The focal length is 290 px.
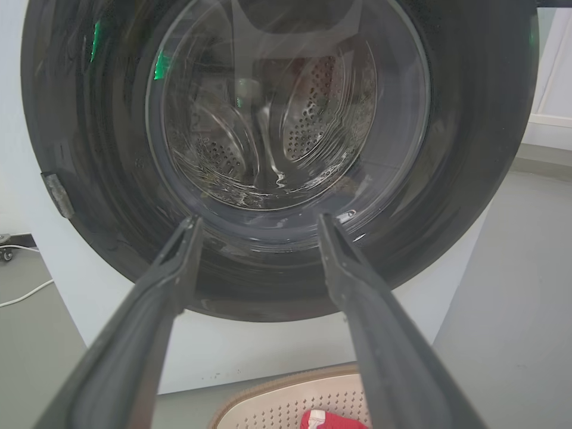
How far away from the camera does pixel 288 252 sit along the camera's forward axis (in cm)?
38.1

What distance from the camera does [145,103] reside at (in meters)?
0.27

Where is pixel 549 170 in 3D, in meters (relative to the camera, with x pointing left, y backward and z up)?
(-1.251, -1.422, 0.212)

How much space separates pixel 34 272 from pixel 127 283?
0.71m

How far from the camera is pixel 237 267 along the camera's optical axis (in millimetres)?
364

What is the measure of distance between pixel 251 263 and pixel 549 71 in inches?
72.23

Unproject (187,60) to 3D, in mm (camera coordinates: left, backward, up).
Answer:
(100, -283, 156)

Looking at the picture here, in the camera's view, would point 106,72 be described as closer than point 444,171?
Yes

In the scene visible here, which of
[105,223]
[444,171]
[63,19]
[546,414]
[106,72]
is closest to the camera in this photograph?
[63,19]

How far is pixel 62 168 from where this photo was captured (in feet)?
0.83

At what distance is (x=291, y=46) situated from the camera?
31.0 centimetres

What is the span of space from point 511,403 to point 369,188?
503mm

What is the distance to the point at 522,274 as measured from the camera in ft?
2.74

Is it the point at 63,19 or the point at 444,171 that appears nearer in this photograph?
the point at 63,19

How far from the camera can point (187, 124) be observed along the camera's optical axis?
32.3 cm

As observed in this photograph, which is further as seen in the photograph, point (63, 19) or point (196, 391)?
point (196, 391)

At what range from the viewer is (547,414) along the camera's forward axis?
52.5 cm

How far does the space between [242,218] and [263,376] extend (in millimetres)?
318

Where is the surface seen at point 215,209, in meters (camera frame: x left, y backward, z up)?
(0.093, -0.377, 0.007)

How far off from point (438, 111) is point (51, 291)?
0.97 metres

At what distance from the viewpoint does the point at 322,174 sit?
413 millimetres

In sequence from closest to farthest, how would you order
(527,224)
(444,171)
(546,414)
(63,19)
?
(63,19) → (444,171) → (546,414) → (527,224)

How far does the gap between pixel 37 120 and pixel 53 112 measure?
0.052 ft
